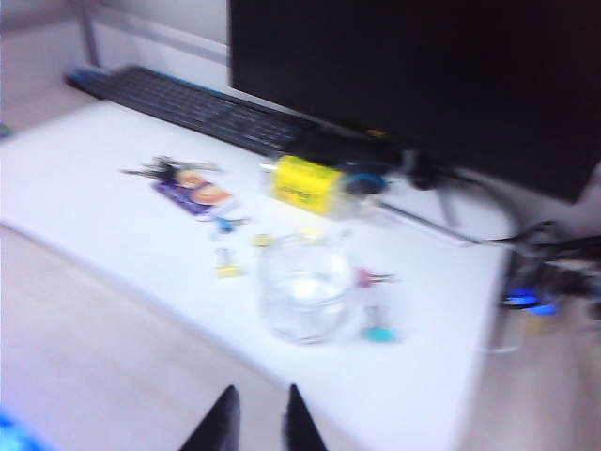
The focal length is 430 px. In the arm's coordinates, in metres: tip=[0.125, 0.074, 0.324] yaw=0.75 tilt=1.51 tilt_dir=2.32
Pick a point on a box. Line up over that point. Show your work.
Box: at (302, 290)
Where the gripper would land: below the image
Error right in the image ≈ 0.025 m
Error up in the image ≈ 0.297 m
Image right, in the arm's axes = (cos(yaw), sin(yaw)) = (cos(0.75), sin(0.75)) = (0.732, 0.682)
Image up, in the arm's axes = (-sin(yaw), cos(yaw)) = (-0.682, 0.732)
Move = error right * image right + error up * image up = 0.025 * (0.732, 0.682) + 0.297 * (-0.682, 0.732) = (-0.184, 0.234) m
New position = tip + move = (0.125, 0.074) + (-0.184, 0.234) = (-0.059, 0.308) m
Length of the move = sqrt((-0.184)^2 + 0.234^2) = 0.298 m
Lined up already (within 0.02 m)? 0.298 >= 0.02, so no
